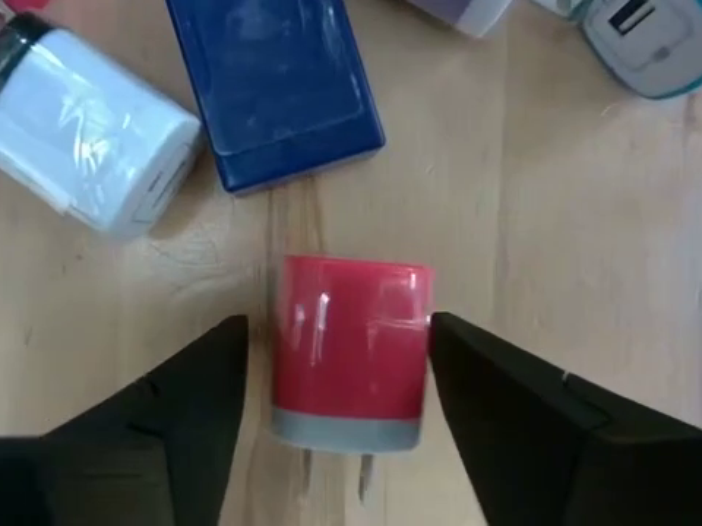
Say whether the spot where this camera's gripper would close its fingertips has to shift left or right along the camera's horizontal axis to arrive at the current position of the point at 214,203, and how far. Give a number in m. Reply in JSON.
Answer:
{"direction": "left", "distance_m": 0.032}

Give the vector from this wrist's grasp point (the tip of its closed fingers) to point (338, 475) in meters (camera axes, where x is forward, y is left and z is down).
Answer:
(0.005, 0.003, 0.034)

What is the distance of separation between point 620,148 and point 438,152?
44mm

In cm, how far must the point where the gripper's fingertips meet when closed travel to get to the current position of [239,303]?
2.8

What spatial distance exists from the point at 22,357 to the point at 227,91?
8.0 cm

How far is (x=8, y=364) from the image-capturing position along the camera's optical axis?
0.347ft

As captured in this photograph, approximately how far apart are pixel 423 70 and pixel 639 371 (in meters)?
0.090

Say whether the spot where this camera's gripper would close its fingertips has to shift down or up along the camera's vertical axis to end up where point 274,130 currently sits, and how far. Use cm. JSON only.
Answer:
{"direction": "up", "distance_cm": 4.4}

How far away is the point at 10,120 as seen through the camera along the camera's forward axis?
7.7 cm

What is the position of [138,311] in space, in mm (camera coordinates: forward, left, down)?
(109, 51, 12)

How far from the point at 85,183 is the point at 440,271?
0.259 feet

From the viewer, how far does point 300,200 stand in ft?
0.368

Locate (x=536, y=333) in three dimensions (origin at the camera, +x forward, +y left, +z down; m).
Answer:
(0.119, -0.044, 0.017)

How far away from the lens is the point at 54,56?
7.8 cm

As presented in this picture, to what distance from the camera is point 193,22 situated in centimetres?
9.1

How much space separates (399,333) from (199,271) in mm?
50

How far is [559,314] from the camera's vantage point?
0.119 metres

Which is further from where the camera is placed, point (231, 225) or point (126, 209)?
point (231, 225)

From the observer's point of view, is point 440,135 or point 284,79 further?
point 440,135

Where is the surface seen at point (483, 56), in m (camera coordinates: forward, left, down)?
(0.116, -0.031, -0.049)

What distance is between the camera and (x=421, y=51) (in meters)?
0.114

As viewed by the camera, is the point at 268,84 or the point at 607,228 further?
the point at 607,228

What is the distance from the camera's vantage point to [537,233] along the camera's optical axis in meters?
0.118

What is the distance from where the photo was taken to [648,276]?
12.1 centimetres

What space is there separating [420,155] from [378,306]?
0.044 meters
